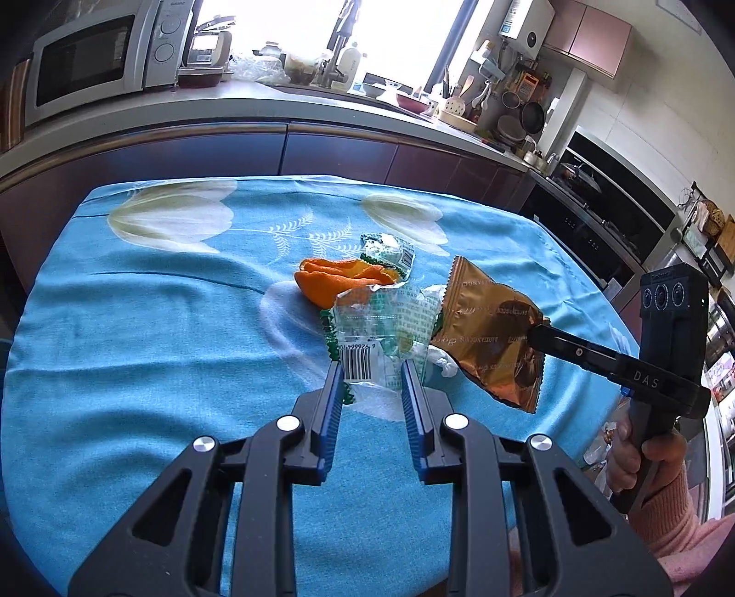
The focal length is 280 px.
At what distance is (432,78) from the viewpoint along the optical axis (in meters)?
1.28

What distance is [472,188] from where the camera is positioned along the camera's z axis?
1.11 m

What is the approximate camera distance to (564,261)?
52.3 centimetres

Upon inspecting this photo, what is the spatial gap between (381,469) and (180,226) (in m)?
0.27

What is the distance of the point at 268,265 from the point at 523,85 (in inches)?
84.84

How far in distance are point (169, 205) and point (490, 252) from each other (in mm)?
437

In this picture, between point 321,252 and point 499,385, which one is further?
point 321,252

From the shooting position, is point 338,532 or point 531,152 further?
point 531,152

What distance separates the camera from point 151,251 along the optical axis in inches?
7.55

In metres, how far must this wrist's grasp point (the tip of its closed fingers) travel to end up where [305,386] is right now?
0.06

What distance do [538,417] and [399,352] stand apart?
0.19 metres

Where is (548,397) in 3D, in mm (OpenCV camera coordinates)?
(179, 100, 231)

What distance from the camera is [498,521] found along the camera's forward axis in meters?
0.04

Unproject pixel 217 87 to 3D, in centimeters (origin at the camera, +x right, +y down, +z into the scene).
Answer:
(-36.9, -50.7, 46.7)

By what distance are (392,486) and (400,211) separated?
33.0 cm

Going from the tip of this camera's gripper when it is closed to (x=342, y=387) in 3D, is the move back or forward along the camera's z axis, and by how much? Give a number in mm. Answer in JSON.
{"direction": "back", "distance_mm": 24}

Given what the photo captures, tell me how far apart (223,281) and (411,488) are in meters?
0.20

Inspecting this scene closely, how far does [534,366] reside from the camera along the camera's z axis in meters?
0.17

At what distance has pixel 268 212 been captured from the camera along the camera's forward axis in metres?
0.29

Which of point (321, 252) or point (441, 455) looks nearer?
point (441, 455)

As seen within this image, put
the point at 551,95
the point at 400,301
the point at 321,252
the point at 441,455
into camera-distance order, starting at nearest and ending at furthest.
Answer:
the point at 441,455, the point at 400,301, the point at 321,252, the point at 551,95

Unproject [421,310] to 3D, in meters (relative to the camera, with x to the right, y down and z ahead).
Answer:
(0.026, 0.007, 0.142)

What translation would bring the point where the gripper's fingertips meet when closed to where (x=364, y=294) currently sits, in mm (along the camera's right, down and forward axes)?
(-3, -36, 6)

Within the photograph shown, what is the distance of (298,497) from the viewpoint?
0.12 metres

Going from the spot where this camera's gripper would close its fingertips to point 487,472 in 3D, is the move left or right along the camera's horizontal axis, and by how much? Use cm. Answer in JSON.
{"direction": "right", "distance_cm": 2.9}

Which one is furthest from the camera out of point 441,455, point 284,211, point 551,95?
point 551,95

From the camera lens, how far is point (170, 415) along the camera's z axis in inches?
4.78
